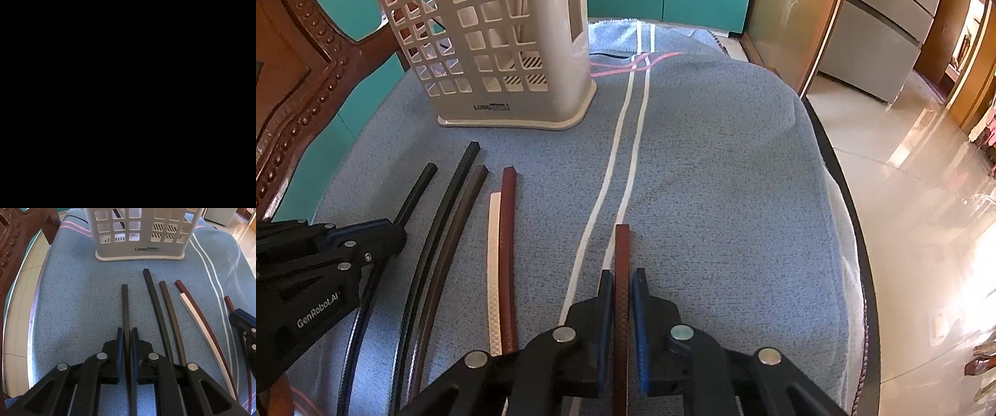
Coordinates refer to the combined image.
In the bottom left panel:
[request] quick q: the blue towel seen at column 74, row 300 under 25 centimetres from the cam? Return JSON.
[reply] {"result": true}
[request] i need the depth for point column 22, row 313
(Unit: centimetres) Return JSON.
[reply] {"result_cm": 56.6}
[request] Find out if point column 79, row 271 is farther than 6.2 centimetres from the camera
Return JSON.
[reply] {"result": true}
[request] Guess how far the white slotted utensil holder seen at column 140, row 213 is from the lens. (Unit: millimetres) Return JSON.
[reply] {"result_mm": 102}
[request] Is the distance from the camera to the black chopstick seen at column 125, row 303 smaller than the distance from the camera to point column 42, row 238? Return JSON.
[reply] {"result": true}
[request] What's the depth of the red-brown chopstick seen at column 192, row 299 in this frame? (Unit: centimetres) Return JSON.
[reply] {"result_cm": 14.2}
